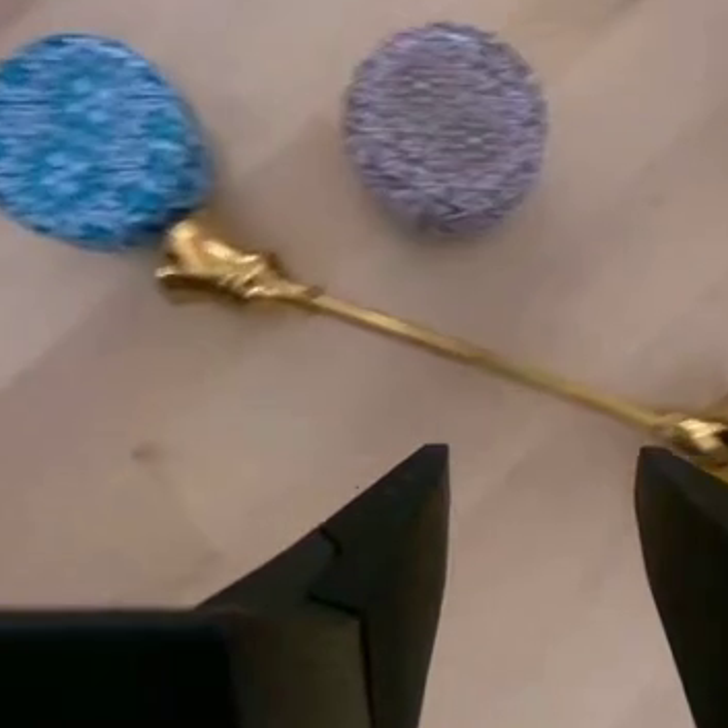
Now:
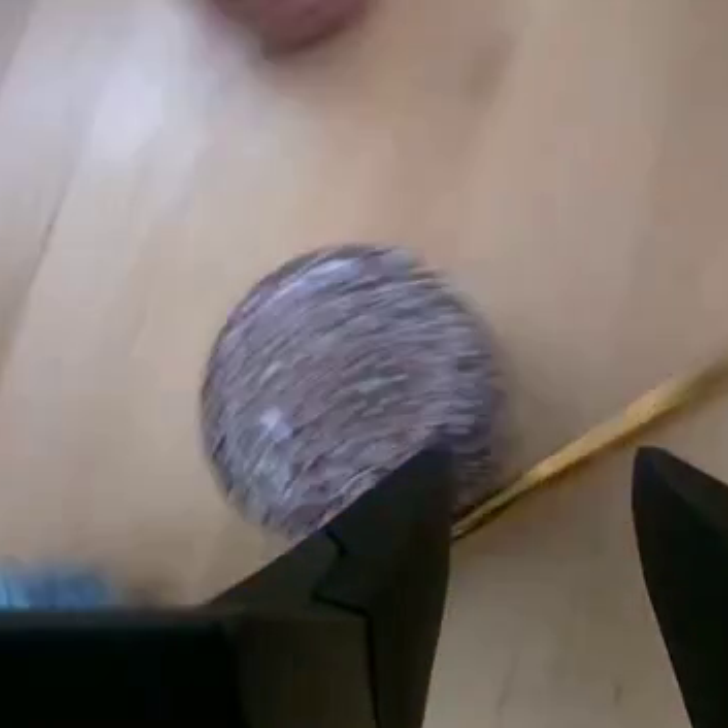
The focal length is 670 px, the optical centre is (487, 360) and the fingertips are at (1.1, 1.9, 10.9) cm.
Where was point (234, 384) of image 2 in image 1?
[378, 85]
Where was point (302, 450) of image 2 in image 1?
[408, 147]
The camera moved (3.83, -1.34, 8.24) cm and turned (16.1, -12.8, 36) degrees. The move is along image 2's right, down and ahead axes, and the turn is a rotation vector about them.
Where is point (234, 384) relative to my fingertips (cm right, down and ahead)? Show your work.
Same point in image 1: (378, 85)
Lens distortion: small
With the camera's turn undone = (378, 85) rotated by (-16.1, 12.8, -36) degrees = (448, 342)
Disparity in x = 448 - 234 = 214 px
Pixels from centre = 448 - 487 = -39 px
Depth = (focal length * move right - pixels from centre * move ahead) / disparity = (670 * 3.83 - (-39) * 8.24) / 214 = (2566.1 - (-321.36)) / 214 = 2887.46 / 214 = 13.5 cm
Right of the camera = (x - centre x) * depth / focal length = (234 - 487) * 13.5 / 670 = -5.1 cm
Down from the camera = (y - centre y) * depth / focal length = (384 - 360) * 13.5 / 670 = 0.5 cm
From the fingertips = (right, down, depth) - fingertips = (-5.1, 0.5, 13.5) - (1.1, 1.9, 10.9) = (-6.2, -1.4, 2.6) cm
Would closing now pinch that exact spot? no
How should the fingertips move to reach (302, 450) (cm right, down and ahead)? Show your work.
Same point in image 1: (408, 147)
Lens distortion: small
With the camera's turn undone = (408, 147) rotated by (-16.1, 12.8, -36) degrees = (502, 370)
Disparity in x = 502 - 302 = 200 px
Pixels from centre = 502 - 487 = 15 px
Depth = (focal length * move right - pixels from centre * move ahead) / disparity = (670 * 3.83 - 15 * 8.24) / 200 = (2566.1 - 123.6) / 200 = 2442.5 / 200 = 12.2 cm
Right of the camera = (x - centre x) * depth / focal length = (302 - 487) * 12.2 / 670 = -3.4 cm
Down from the camera = (y - centre y) * depth / focal length = (450 - 360) * 12.2 / 670 = 1.6 cm
From the fingertips = (right, down, depth) - fingertips = (-3.4, 1.6, 12.2) - (1.1, 1.9, 10.9) = (-4.5, -0.3, 1.3) cm
Would closing now pinch that exact spot? maybe
